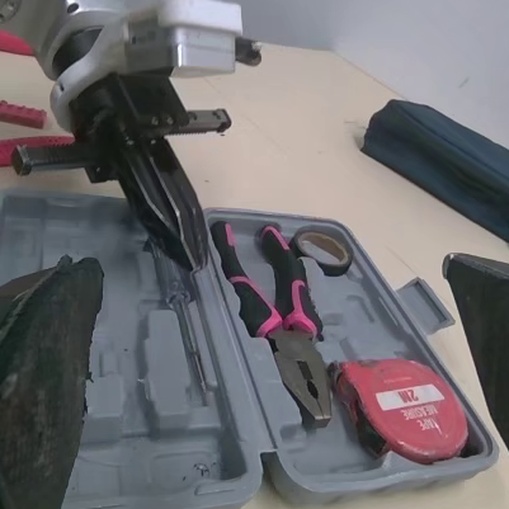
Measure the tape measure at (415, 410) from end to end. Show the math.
True size ≈ 5.6 cm
Edges: (349, 414), (462, 408)
Apparent size = √((462 − 349)² + (414 − 408)²) = 113 px
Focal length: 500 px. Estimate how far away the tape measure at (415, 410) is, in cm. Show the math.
Distance = focal length × true size ÷ apparent size = 500 × 5.6 ÷ 113 = 24.8 cm
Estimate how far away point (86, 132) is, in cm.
26.6
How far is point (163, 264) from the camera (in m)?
0.28
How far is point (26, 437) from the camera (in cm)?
6.3
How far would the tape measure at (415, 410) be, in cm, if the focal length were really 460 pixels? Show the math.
Distance = focal length × true size ÷ apparent size = 460 × 5.6 ÷ 113 = 22.8 cm
